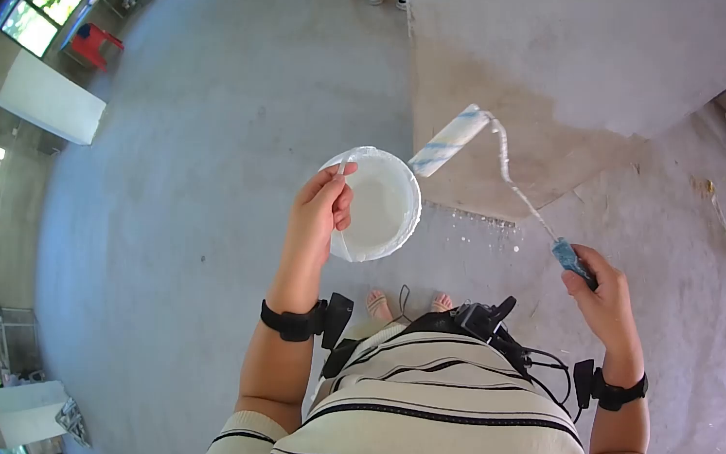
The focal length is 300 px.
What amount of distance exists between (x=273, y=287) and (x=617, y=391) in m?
0.431

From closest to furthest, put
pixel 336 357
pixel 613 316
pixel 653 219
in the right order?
pixel 613 316 → pixel 336 357 → pixel 653 219

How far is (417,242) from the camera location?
4.545 ft

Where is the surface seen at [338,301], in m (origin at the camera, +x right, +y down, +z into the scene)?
(-0.031, 0.090, 0.357)

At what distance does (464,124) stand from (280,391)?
39.0cm

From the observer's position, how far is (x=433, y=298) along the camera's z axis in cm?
132.2

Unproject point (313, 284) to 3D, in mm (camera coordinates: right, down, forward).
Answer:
(-58, 64, 335)

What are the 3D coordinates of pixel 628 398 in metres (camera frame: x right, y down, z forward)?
(0.310, 0.206, 0.204)

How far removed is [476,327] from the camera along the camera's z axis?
15.89 inches

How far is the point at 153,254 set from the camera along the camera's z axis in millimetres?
1323

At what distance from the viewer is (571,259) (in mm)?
277

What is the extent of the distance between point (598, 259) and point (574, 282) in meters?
0.038

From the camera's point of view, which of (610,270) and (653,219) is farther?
(653,219)

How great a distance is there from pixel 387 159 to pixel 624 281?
384mm

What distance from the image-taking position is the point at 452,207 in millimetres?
1340

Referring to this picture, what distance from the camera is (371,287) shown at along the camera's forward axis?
1.391 m

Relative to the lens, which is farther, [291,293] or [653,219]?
[653,219]

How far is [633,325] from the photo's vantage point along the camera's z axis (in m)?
0.218

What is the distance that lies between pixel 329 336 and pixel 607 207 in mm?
1642

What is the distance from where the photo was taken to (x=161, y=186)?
4.491 ft

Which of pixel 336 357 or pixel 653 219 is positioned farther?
pixel 653 219

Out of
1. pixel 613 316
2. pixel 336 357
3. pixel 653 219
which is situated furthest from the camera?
pixel 653 219

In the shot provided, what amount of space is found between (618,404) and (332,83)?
6.583 feet
